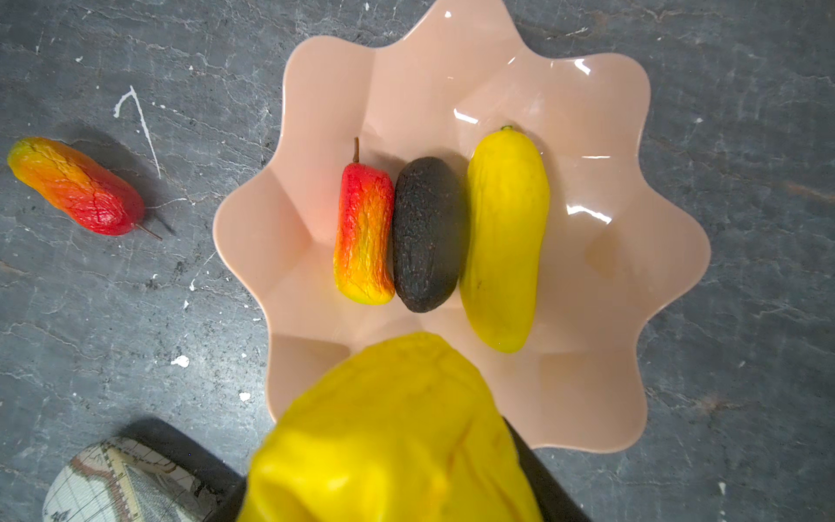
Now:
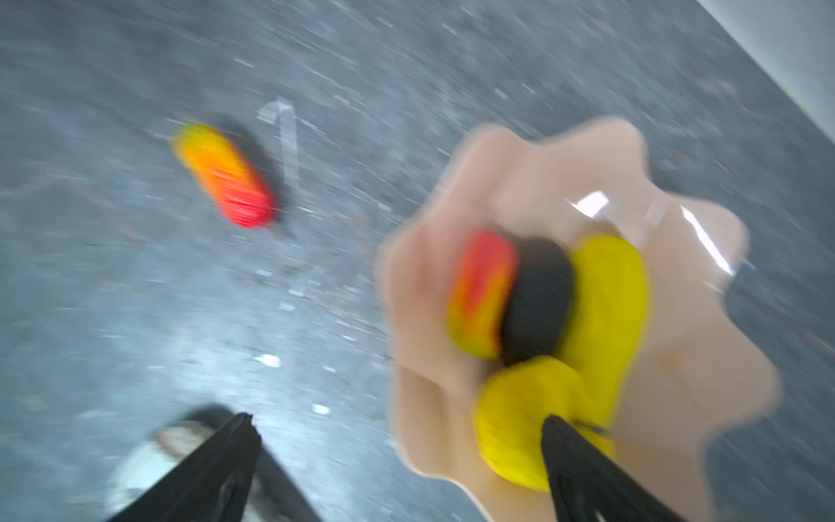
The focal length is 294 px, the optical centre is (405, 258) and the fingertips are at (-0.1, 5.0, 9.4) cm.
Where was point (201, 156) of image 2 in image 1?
[30, 171]
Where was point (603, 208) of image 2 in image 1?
[494, 98]
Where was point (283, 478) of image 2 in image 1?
[224, 470]
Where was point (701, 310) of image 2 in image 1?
[625, 185]
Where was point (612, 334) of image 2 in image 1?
[508, 243]
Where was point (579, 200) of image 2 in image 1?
[464, 98]
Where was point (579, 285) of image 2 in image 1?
[472, 196]
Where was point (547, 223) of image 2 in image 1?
[435, 135]
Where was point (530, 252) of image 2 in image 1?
[407, 174]
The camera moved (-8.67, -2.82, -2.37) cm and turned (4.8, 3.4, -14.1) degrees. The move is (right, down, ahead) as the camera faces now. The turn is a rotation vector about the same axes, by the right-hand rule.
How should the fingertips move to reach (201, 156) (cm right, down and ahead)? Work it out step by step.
Same point in image 1: (30, 171)
Lens distortion: small
With the camera's turn undone = (30, 171) rotated by (-4.8, -3.4, 14.1) degrees = (27, 98)
Disparity in x = 27 - 201 = -174 px
Pixels from centre = 27 - 405 = -378 px
Depth = (focal length × move right - pixels from centre × move ahead) / disparity = (294 × (-8.67) - (-378) × (-2.37)) / (-174) = (-2548.98 - 895.86) / (-174) = -3444.84 / (-174) = 19.8 cm
Right of the camera ≈ -13.7 cm
Down from the camera ≈ -6.4 cm
Offset = (right, down, depth) - fingertips = (-13.7, -6.4, 19.8) - (-0.1, 5.0, 9.4) = (-13.6, -11.4, 10.4) cm
If I closed now, would that point be between the fingertips? no
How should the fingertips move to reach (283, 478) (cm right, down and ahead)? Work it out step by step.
Same point in image 1: (224, 470)
Lens distortion: small
With the camera's turn undone = (224, 470) rotated by (-4.8, -3.4, 14.1) degrees = (131, 461)
Disparity in x = 131 - 283 = -152 px
Pixels from centre = 131 - 405 = -274 px
Depth = (focal length × move right - pixels from centre × move ahead) / disparity = (294 × (-8.67) - (-274) × (-2.37)) / (-152) = (-2548.98 - 649.38) / (-152) = -3198.36 / (-152) = 21.0 cm
Right of the camera ≈ -8.8 cm
Down from the camera ≈ 14.8 cm
Offset = (right, down, depth) - fingertips = (-8.8, 14.8, 21.0) - (-0.1, 5.0, 9.4) = (-8.7, 9.8, 11.6) cm
If I closed now, would that point be between the fingertips? no
